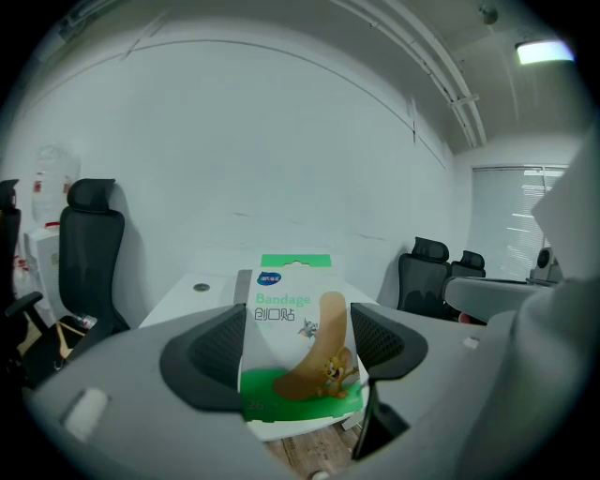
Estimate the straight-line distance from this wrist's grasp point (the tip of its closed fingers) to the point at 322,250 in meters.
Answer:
0.681

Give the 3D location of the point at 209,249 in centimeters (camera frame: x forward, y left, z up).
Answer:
(58.4, 41.3, -5.7)

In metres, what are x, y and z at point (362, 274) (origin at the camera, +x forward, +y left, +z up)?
(0.918, -0.434, -0.255)

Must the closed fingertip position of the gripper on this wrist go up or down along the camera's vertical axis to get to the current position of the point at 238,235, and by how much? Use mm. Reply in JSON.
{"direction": "up", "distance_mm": 61}

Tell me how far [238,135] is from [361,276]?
1.091 metres

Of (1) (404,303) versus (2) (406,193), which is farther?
(2) (406,193)

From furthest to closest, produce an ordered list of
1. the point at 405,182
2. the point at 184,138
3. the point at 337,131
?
the point at 405,182
the point at 337,131
the point at 184,138

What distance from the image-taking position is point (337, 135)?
2.295ft

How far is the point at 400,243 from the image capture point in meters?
1.026

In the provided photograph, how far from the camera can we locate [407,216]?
1011 mm

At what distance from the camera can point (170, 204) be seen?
489 mm

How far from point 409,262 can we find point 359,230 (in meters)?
0.512

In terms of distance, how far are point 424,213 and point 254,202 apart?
151.0 cm

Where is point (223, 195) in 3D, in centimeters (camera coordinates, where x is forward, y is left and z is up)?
(56.8, 33.6, 18.6)

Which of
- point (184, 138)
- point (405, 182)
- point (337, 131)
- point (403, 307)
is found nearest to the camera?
point (184, 138)

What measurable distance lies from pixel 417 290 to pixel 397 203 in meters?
0.681

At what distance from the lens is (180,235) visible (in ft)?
1.730

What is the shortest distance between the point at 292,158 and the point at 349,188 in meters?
0.367

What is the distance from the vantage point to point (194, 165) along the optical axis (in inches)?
19.61

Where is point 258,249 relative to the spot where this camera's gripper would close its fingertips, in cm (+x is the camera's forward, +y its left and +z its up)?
(55.2, 20.7, -0.6)

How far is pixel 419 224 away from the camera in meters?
1.104

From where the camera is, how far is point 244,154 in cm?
56.5

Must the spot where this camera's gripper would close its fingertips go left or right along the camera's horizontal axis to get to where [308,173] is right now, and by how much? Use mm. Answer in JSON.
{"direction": "right", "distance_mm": 38}

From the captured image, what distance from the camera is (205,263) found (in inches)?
23.06

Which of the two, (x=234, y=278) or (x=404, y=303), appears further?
(x=404, y=303)

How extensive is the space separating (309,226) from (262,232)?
0.245m

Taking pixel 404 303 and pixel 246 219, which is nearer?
pixel 246 219
